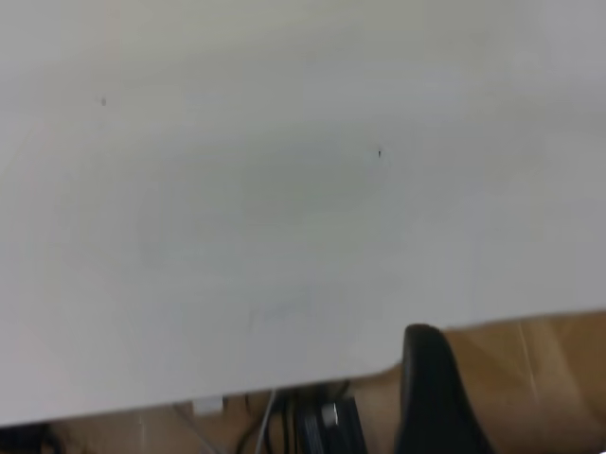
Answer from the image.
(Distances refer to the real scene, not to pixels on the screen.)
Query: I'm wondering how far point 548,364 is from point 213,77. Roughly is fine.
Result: 34 centimeters
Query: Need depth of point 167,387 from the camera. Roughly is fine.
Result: 40 centimeters
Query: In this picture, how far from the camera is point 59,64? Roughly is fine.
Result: 46 centimeters
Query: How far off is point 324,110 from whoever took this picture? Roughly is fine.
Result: 44 centimeters
